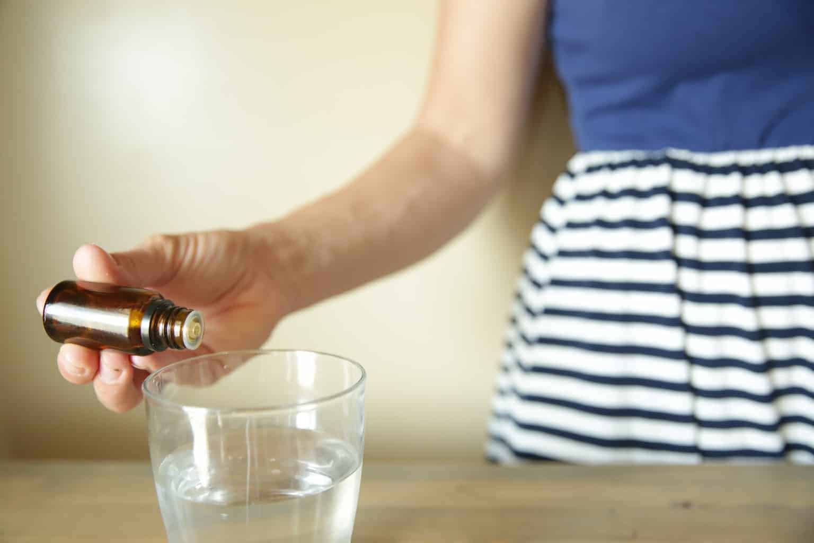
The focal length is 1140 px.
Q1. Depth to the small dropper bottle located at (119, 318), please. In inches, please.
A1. 17 inches

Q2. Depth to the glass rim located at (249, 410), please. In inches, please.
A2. 15 inches

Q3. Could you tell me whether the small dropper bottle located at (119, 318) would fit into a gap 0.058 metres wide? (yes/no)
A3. Yes

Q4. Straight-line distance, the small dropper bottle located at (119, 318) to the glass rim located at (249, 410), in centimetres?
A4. 7 centimetres

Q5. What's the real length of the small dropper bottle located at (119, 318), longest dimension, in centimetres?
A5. 6 centimetres

